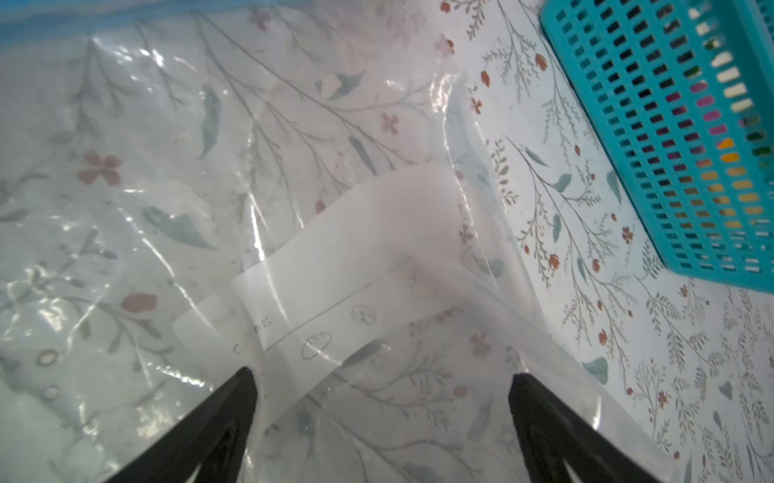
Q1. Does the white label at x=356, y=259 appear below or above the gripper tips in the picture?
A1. above

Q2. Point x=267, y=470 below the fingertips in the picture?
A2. yes

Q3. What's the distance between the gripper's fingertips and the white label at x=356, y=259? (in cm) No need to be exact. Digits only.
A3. 7

